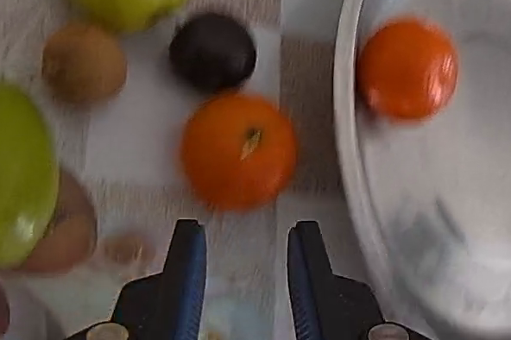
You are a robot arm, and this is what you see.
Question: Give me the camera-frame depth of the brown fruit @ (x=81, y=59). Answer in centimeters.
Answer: Approximately 14.8 centimeters.

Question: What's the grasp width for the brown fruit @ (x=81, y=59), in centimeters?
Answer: Approximately 2.5 centimeters.

